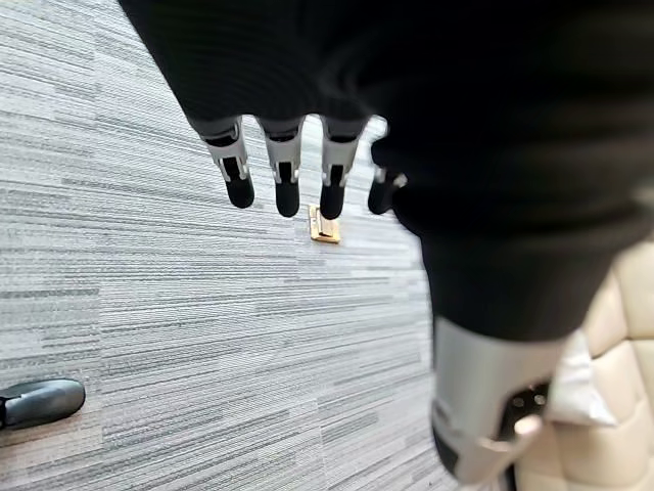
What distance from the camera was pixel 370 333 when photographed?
968 millimetres

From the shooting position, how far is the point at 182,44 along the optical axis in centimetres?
6.9

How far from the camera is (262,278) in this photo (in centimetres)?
77.1

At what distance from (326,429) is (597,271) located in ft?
2.831

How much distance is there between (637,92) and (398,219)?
4.3 centimetres

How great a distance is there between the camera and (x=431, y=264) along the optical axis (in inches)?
2.50

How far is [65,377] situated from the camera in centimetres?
51.9

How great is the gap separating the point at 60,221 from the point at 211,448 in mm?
500

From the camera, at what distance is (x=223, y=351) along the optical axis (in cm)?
68.3

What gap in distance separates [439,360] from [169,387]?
0.672m

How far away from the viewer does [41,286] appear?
1.709 ft

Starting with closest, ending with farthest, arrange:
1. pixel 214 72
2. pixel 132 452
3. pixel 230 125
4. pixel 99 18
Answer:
pixel 214 72, pixel 230 125, pixel 132 452, pixel 99 18

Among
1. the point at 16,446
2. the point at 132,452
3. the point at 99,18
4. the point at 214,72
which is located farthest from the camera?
the point at 99,18

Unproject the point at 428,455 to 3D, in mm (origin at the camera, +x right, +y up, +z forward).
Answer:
(302, -613, 1025)

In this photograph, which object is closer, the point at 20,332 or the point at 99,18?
the point at 20,332

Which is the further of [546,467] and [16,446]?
[546,467]

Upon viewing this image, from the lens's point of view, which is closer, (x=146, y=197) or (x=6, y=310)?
(x=6, y=310)

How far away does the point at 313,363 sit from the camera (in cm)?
81.9

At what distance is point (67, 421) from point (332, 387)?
1.778 feet

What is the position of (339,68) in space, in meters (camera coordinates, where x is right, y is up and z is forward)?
(0.001, 0.040, 0.065)

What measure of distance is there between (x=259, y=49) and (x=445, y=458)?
10.0 centimetres

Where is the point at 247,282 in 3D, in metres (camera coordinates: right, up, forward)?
(-0.202, -0.044, 0.748)

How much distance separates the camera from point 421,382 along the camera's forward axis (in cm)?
107.5
